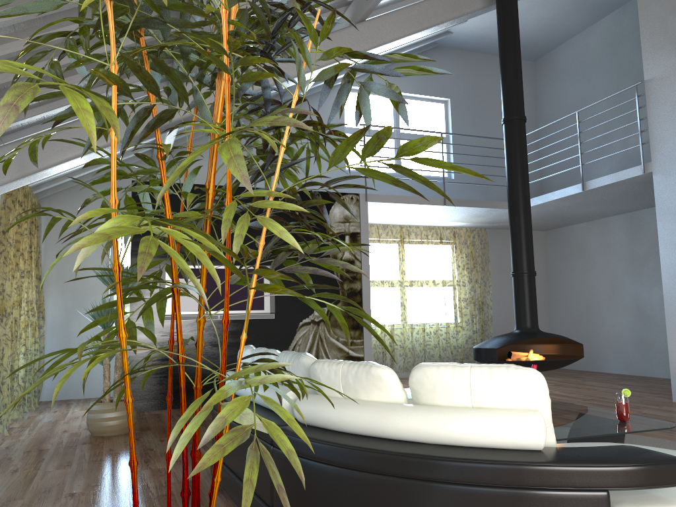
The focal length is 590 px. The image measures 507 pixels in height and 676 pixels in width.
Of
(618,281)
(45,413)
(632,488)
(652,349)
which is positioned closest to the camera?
(632,488)

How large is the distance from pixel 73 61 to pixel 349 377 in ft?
4.68

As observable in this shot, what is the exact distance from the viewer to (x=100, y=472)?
12.5 feet

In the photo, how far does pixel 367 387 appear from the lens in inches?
86.3

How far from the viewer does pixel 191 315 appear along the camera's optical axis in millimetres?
6741

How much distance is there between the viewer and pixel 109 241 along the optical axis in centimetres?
126

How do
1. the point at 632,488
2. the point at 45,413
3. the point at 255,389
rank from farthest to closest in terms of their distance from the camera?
the point at 45,413 > the point at 632,488 > the point at 255,389

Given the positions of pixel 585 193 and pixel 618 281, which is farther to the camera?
pixel 618 281

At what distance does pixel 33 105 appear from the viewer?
5065 mm

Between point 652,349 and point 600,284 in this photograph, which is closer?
point 652,349

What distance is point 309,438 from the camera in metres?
2.22

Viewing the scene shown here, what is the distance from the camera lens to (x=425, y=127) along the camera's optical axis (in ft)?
33.9

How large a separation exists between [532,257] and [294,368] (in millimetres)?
3946

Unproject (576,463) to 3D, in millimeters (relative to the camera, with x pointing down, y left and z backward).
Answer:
(623, -709, -1739)

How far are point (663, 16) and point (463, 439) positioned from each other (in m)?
6.33

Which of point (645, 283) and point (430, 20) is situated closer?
point (430, 20)

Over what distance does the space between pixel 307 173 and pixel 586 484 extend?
48.0 inches

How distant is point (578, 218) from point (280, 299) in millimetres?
5325

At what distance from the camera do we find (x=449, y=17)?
21.7ft

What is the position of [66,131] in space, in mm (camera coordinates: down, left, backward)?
(-1047, 2335, -5032)

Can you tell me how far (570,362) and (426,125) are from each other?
5770mm

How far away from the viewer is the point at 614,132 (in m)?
9.38

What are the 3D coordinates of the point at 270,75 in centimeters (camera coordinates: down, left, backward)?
(-33, 13, -110)
